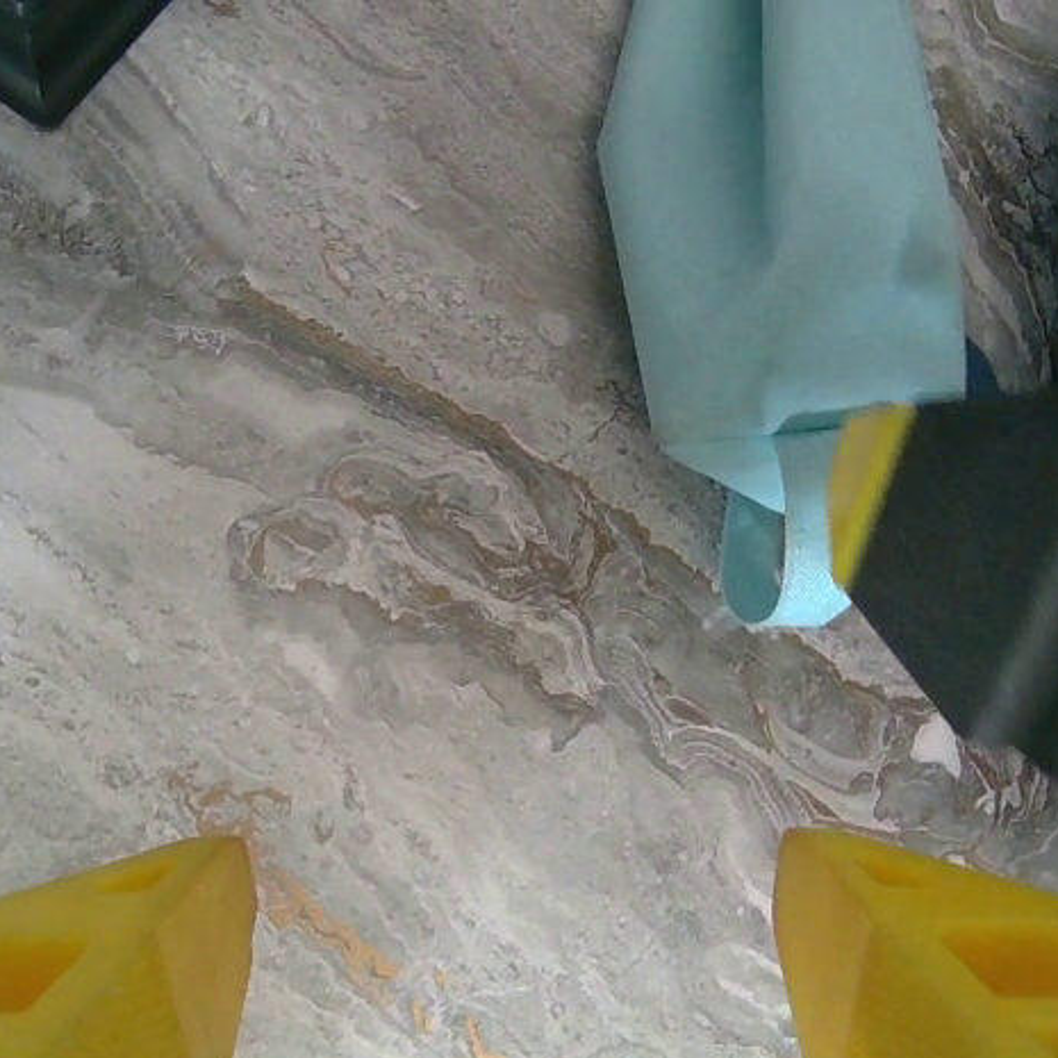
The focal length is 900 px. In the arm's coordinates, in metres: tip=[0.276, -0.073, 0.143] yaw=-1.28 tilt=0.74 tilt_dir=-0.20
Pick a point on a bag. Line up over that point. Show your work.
Bag: pixel (767, 149)
Going straight down, the gripper lands at: (295, 792)
Gap right in the picture ≈ 0.101 m
Gap up in the picture ≈ 0.159 m
Picture right, in the arm's axes = (cos(yaw), sin(yaw)) = (cos(-1.28), sin(-1.28)) = (0.287, -0.958)
Picture up, in the arm's axes = (-sin(yaw), cos(yaw)) = (0.958, 0.287)
Move = gap right × picture right + gap up × picture up = 0.101 × (0.287, -0.958) + 0.159 × (0.958, 0.287) = (0.181, -0.051) m
New position = tip + move = (0.276, -0.073) + (0.181, -0.051) = (0.457, -0.124) m
Distance to move = √(0.181² + (-0.051)²) = 0.188 m
Lined up to begin with (within 0.02 m)? 0.188 ≥ 0.02, so no
